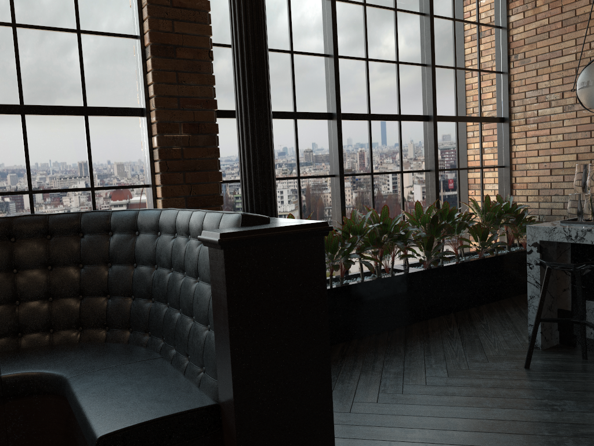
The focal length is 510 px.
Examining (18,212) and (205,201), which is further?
(205,201)

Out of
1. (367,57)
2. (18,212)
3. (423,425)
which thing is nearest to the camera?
(423,425)

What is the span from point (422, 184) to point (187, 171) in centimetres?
262

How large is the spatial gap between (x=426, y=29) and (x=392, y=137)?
1.19 meters

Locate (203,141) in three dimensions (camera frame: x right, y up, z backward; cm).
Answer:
(-69, 60, -381)

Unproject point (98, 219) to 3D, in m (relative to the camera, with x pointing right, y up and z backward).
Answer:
(-1.11, 0.02, -2.89)

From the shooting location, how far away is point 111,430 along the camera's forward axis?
1.75 meters

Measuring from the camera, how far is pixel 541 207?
5685 mm

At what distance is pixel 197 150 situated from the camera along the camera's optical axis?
379cm

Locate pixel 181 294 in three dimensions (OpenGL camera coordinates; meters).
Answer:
(-0.54, -0.33, -2.39)

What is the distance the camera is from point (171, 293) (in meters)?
2.50

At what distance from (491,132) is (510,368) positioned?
327 centimetres

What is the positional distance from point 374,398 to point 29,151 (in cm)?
271

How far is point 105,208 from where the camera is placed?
3.66 meters

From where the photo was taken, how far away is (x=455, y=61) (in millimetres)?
5484

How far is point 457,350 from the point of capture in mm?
3799

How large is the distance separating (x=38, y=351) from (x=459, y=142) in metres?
4.53

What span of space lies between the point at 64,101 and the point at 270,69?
1658 mm

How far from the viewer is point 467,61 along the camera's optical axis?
5599mm

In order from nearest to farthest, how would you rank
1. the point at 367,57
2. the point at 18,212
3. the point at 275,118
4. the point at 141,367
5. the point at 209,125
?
the point at 141,367
the point at 18,212
the point at 209,125
the point at 275,118
the point at 367,57

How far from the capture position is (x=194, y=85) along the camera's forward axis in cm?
377

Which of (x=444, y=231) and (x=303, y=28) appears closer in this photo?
(x=303, y=28)

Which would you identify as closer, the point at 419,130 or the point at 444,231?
the point at 444,231
